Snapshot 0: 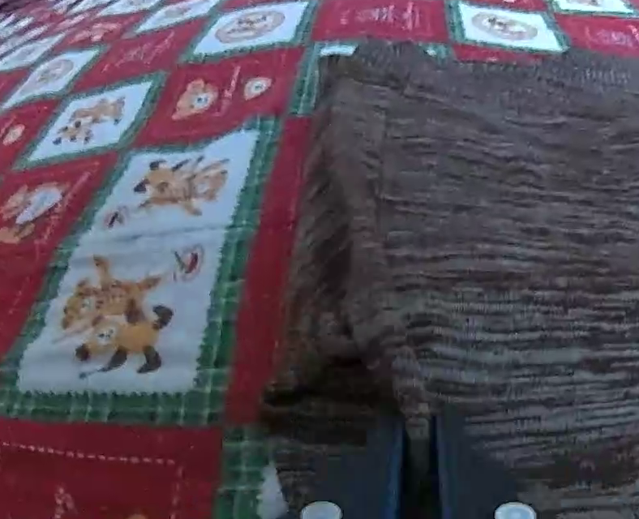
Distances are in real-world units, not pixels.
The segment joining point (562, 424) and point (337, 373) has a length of 2.6 inches.
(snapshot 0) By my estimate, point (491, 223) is 6.7 inches from the camera.
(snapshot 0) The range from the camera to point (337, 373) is 5.4 inches.
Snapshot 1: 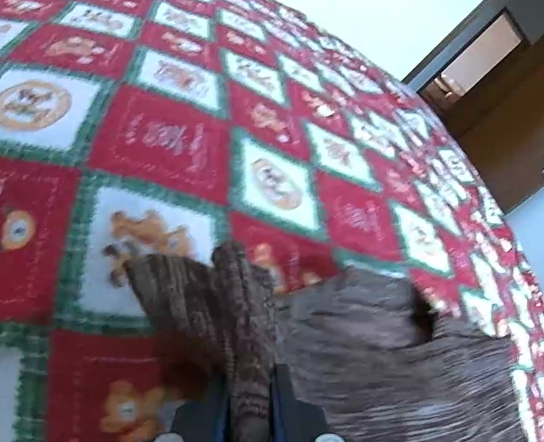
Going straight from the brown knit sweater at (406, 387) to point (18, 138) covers 11.3 inches.
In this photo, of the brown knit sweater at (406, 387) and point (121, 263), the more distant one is the brown knit sweater at (406, 387).
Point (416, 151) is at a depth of 24.8 inches.
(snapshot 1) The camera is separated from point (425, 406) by 8.1 inches.
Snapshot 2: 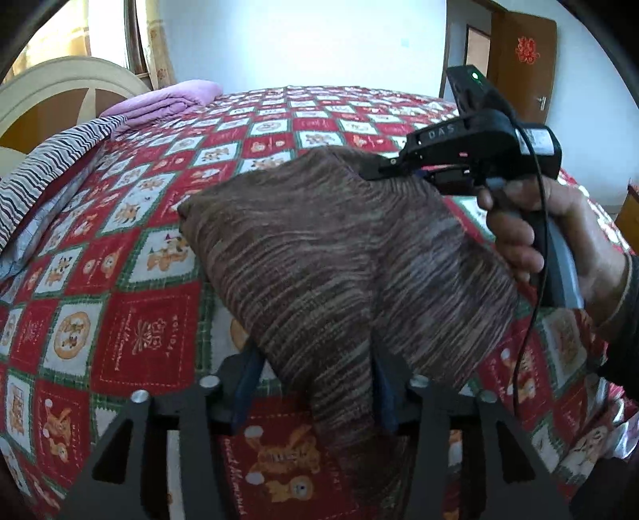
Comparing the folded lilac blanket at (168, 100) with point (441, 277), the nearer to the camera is point (441, 277).
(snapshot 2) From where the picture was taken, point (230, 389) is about 2.8 inches away.
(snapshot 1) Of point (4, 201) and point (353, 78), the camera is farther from point (353, 78).
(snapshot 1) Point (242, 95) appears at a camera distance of 13.7 inches.
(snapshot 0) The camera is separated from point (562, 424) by 4.7 inches.
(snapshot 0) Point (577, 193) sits 7.1 inches from the camera.
